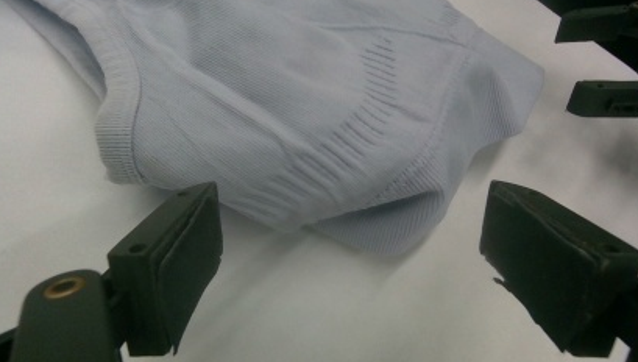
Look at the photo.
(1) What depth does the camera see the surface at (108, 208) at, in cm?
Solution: 14.4 cm
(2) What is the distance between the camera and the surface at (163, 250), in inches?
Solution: 2.5 in
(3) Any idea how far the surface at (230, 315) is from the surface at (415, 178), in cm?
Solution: 9.3 cm
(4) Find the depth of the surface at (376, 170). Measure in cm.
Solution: 12.6 cm
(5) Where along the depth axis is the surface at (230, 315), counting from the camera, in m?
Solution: 0.138 m
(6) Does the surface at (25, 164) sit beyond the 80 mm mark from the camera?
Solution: Yes
